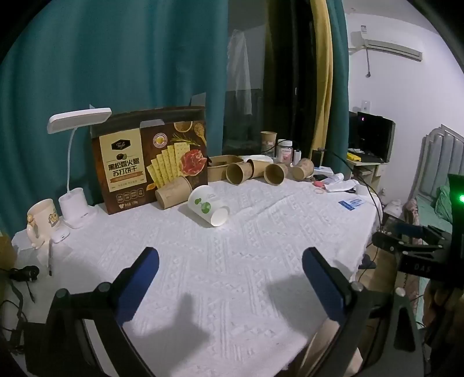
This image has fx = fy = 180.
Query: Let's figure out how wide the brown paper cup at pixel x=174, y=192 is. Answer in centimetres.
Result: 6.2 cm
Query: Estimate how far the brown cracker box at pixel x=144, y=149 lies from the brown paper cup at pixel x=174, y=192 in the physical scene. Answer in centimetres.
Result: 14.1 cm
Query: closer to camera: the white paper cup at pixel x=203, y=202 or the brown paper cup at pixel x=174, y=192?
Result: the white paper cup
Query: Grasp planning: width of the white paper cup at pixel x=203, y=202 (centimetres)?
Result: 5.8 cm
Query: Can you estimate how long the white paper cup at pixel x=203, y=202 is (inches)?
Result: 3.9 in
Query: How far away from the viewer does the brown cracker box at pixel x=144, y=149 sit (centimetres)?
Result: 41.4 cm
